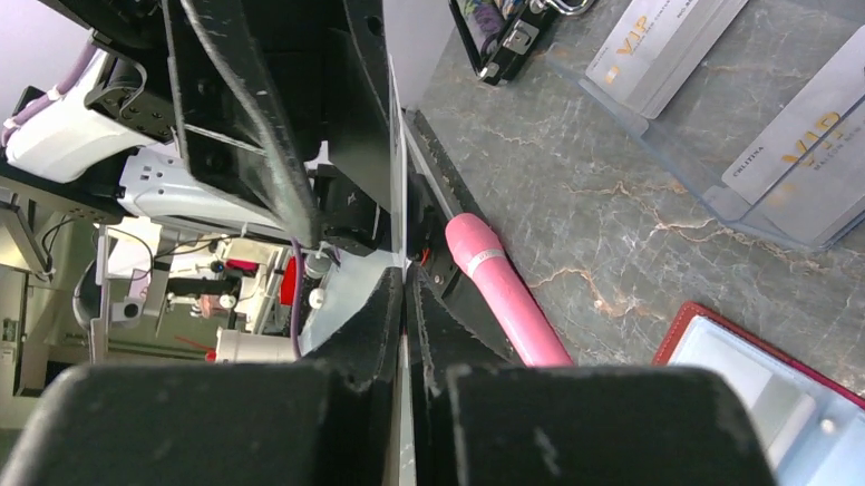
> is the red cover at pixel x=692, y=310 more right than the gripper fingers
yes
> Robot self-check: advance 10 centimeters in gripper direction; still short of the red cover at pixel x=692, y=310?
no
